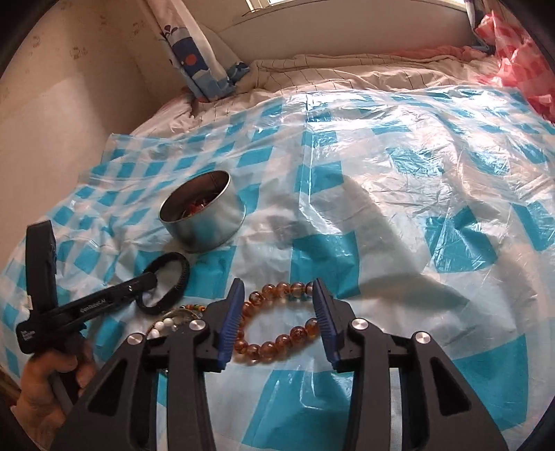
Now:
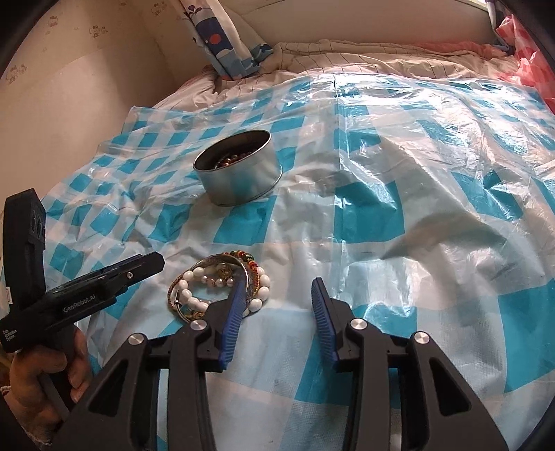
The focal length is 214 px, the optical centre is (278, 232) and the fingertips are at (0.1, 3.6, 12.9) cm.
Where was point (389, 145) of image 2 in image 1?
[351, 187]
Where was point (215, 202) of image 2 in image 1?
[183, 248]
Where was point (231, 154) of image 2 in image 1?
[195, 199]
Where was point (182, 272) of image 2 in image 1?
[154, 322]
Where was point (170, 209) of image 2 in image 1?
[144, 255]
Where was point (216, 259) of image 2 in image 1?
[182, 311]
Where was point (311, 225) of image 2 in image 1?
[267, 282]
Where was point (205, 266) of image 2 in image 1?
[174, 316]
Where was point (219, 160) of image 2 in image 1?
[183, 206]
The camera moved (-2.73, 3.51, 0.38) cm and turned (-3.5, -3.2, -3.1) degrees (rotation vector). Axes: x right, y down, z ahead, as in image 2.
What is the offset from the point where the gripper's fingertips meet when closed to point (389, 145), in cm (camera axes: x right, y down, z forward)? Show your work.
Same point in image 1: (351, 187)
Lens distortion: too large to triangulate
Estimated depth: about 17.8 cm
Right of the camera: about 10.9 cm
Down from the camera: about -8.6 cm
Offset = (right, down, depth) - fingertips = (10.9, -8.6, 17.8) - (0.1, 3.6, 12.9) = (10.8, -12.2, 4.9) cm
Between the fingers? no
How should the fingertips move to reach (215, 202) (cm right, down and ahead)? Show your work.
Same point in image 1: (183, 248)
Lens distortion: too large to triangulate
Estimated depth: about 23.7 cm
Right of the camera: about -7.3 cm
Down from the camera: about -3.5 cm
Offset = (right, down, depth) - fingertips = (-7.3, -3.5, 23.7) - (0.1, 3.6, 12.9) = (-7.4, -7.1, 10.8) cm
Between the fingers? no
